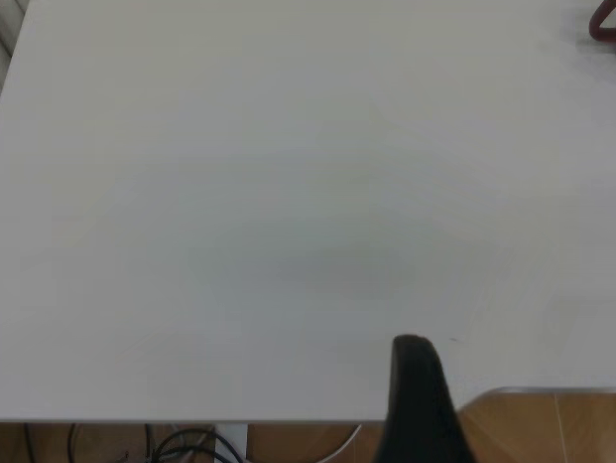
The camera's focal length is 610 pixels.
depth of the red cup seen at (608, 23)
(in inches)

about 22.1 in

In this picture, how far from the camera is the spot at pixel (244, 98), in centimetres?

about 58.3 cm

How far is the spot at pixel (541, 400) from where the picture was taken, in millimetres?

about 1308 mm

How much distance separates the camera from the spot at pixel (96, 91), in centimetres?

about 59.7 cm

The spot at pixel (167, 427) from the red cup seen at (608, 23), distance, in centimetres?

about 120.1 cm

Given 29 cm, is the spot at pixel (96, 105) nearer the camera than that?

no

